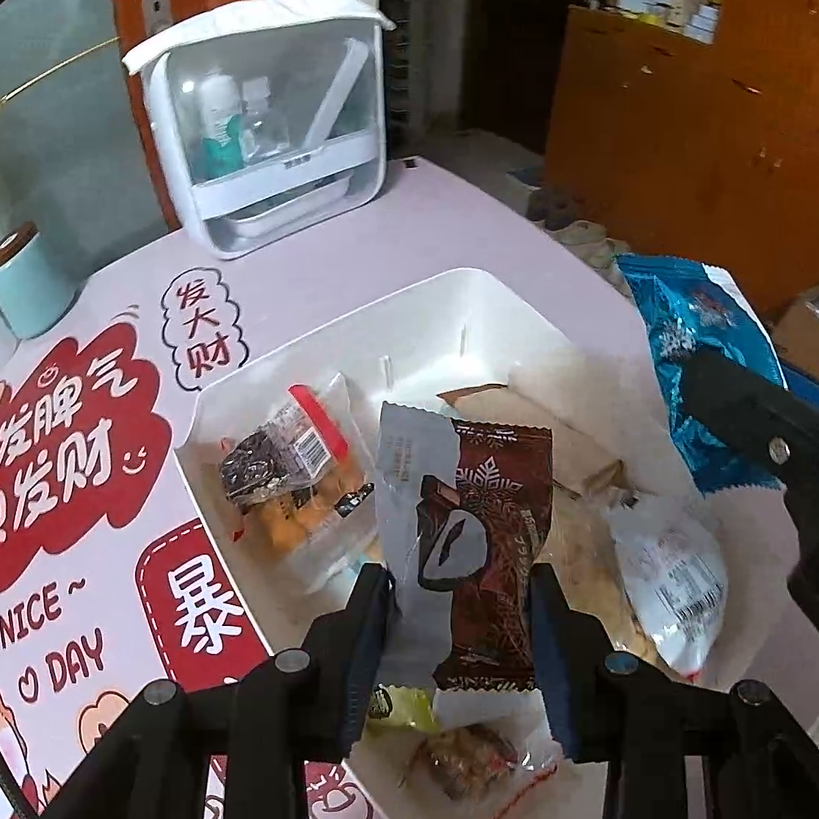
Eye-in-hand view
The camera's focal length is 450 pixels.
(1) Going by the photo, to move the brown snack packet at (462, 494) to where the red strip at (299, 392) is, would you go right or left?
(A) left
(B) right
Solution: A
(2) Toward which side of the frame must the white divided tray at (459, 329) be moved to get to the red strip? Select left or right.
(A) left
(B) right
Solution: A
(3) To put the white divided tray at (459, 329) at the brown snack packet, which way in the frame must it move? Select up or down.
(A) up
(B) down
Solution: B
